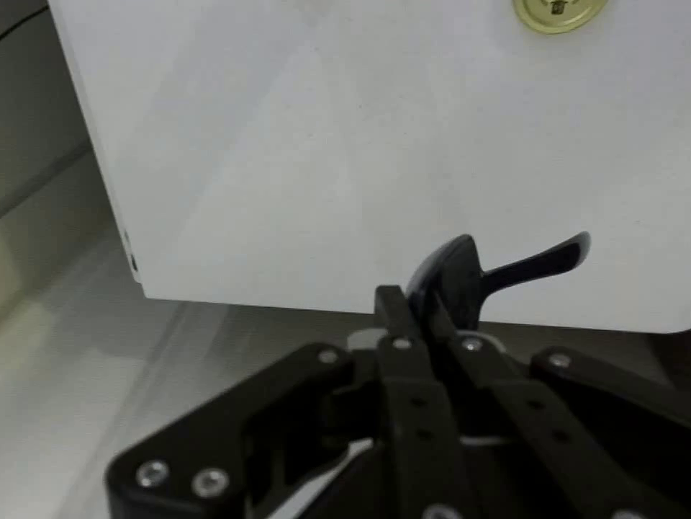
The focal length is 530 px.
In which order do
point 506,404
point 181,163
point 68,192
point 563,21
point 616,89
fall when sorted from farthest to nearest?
point 68,192
point 181,163
point 616,89
point 563,21
point 506,404

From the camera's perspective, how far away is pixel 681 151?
0.447 meters

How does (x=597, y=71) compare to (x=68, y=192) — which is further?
(x=68, y=192)

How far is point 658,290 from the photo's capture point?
519mm

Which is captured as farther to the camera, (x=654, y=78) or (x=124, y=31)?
(x=124, y=31)

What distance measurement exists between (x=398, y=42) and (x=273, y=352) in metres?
0.539

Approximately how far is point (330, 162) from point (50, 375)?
0.621 metres

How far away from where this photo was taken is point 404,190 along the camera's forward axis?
1.646 feet

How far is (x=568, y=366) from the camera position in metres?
0.120

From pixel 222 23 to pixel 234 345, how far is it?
0.535 meters

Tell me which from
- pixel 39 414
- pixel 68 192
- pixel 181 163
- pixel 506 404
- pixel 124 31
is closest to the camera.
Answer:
pixel 506 404

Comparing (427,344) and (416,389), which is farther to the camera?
(427,344)

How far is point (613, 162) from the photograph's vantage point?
1.508ft

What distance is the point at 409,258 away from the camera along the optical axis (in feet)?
1.779

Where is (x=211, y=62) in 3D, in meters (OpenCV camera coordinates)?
(-0.119, -0.175, 0.464)

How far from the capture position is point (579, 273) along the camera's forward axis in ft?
1.709

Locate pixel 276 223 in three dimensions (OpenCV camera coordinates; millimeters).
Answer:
(-73, -38, 546)

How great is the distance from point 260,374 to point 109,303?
37.16 inches

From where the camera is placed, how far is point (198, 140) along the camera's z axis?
1.670 feet

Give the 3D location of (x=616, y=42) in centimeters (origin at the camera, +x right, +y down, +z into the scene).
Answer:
(20.2, -16.2, 40.9)

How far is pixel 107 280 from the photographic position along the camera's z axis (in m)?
1.014

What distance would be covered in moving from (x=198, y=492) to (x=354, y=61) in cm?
41.4

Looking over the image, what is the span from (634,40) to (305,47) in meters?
0.251
